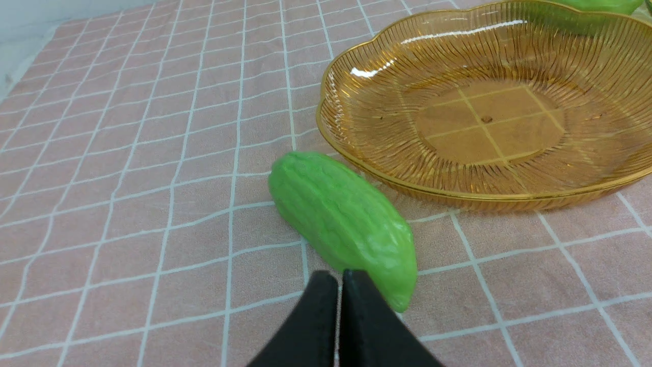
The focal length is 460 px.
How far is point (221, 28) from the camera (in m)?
0.55
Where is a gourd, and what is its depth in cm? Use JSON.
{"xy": [338, 210], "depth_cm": 23.6}
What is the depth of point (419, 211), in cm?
28.4
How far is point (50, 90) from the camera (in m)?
0.50
